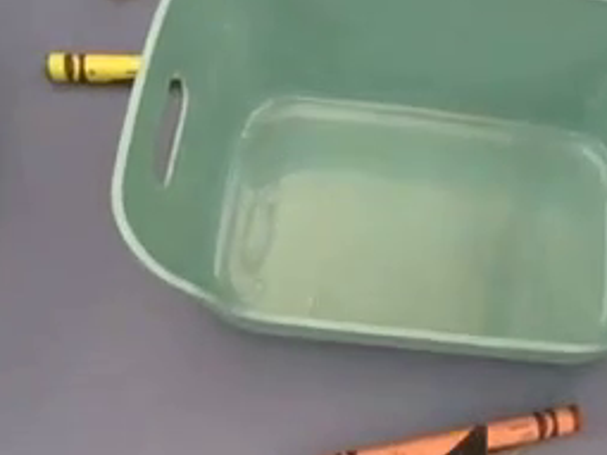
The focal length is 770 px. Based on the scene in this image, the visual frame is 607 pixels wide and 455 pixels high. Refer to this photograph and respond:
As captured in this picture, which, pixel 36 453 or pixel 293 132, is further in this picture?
pixel 293 132

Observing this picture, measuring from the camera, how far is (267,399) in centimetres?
23.6

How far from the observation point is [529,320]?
0.238m

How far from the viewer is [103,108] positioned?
0.282 metres

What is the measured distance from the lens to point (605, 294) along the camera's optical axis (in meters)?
0.239

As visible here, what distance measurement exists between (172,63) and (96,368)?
0.092 meters

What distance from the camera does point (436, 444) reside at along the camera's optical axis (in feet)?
0.732

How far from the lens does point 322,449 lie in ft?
0.749

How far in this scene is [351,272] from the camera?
249 millimetres

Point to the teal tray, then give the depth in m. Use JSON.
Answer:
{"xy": [422, 177], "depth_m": 0.262}

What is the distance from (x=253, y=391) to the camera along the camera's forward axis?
0.238m

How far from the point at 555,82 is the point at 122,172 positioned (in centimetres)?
14.4

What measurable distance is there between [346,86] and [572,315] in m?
0.109

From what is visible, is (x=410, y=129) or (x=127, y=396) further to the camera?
(x=410, y=129)

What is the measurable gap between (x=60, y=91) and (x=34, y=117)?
0.041 ft

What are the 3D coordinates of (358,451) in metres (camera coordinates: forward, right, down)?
(0.223, 0.016, 0.065)

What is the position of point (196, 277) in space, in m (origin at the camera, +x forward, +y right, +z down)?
(0.240, -0.030, 0.015)
